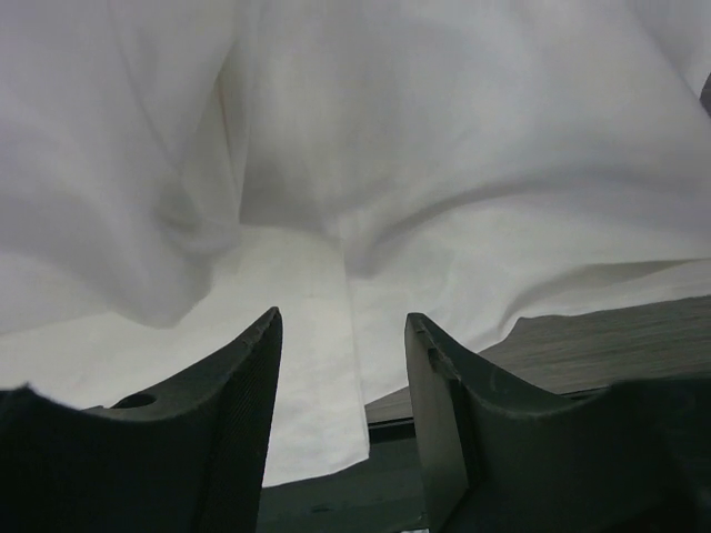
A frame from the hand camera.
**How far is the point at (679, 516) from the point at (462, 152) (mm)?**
Close to 191 millimeters.

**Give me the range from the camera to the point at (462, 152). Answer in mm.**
The camera is 207 millimeters from the point at (462, 152).

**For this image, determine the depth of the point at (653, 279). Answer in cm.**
The camera is 26.5 centimeters from the point at (653, 279).

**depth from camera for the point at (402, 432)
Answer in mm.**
I'd estimate 295 millimeters.

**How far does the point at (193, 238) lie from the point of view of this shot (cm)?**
It's roughly 20.6 centimeters from the lens.

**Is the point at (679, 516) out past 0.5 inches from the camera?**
yep

